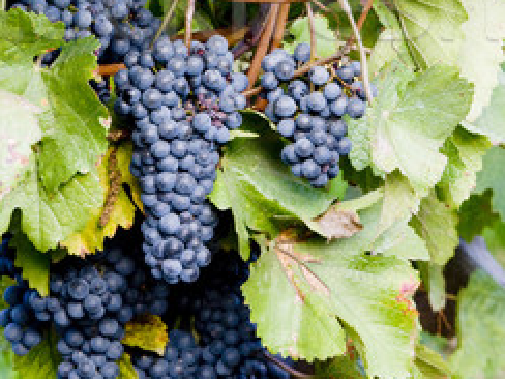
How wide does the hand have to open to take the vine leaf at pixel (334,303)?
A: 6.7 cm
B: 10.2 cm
B
